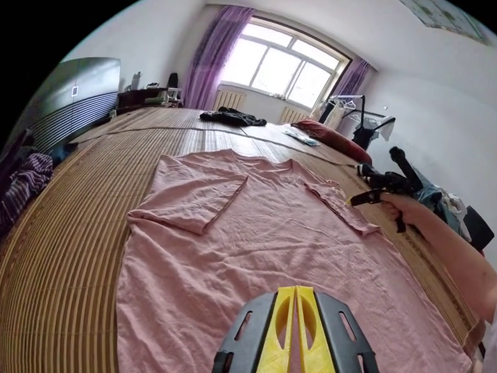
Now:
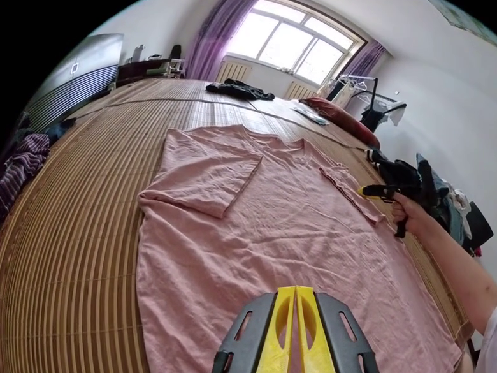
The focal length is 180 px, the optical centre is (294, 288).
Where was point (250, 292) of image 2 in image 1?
[221, 302]
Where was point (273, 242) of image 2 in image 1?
[250, 255]
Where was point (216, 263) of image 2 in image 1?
[191, 275]
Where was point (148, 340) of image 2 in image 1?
[120, 343]
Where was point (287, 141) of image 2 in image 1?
[275, 162]
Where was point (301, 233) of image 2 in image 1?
[282, 245]
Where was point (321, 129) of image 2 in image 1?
[311, 150]
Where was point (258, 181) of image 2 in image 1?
[242, 199]
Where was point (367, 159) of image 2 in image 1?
[358, 174]
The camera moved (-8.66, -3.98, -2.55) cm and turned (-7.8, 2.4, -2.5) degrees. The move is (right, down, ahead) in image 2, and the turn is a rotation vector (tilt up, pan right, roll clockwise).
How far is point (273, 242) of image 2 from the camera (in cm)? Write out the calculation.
Same point in image 1: (250, 255)
Lens distortion: small
With the camera's turn undone = (250, 255) rotated by (7.8, -2.4, 2.5) degrees = (242, 226)
Shift in x = 242 - 273 = -31 px
Pixels from centre = 242 - 294 = -52 px
Depth = (focal length × move right - pixels from centre × move ahead) / shift = (180 × (-8.66) - (-52) × (-2.55)) / (-31) = (-1558.8 - 132.6) / (-31) = -1691.4 / (-31) = 54.6 cm
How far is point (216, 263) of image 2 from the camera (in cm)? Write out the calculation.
Same point in image 1: (191, 275)
Lens distortion: too large to triangulate
Estimated depth ≈ 42.7 cm
